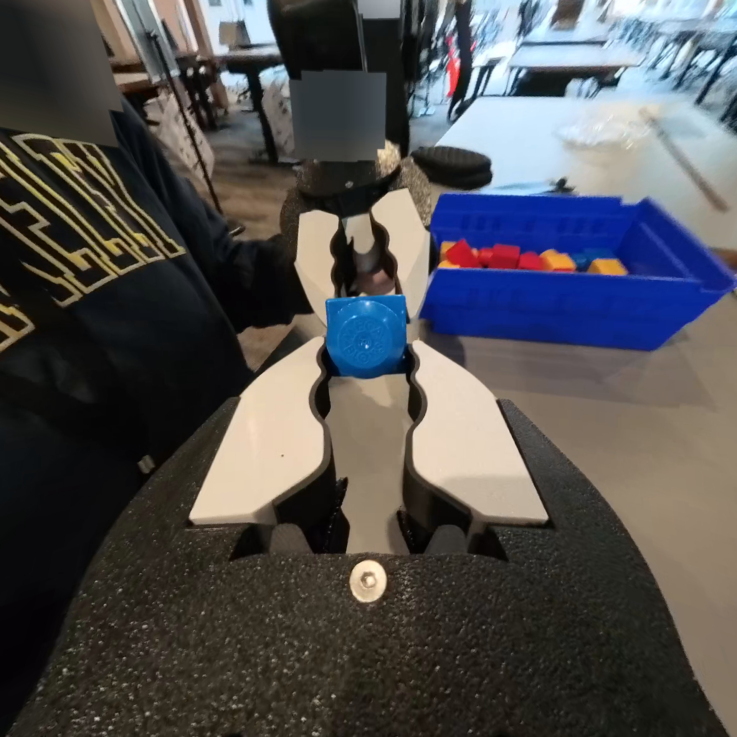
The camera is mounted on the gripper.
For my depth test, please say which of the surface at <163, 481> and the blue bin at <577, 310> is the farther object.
The blue bin at <577, 310>.
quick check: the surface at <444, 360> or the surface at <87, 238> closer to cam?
The surface at <444, 360>.
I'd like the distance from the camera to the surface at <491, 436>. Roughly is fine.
0.08 meters.
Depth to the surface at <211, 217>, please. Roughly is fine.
0.36 meters.
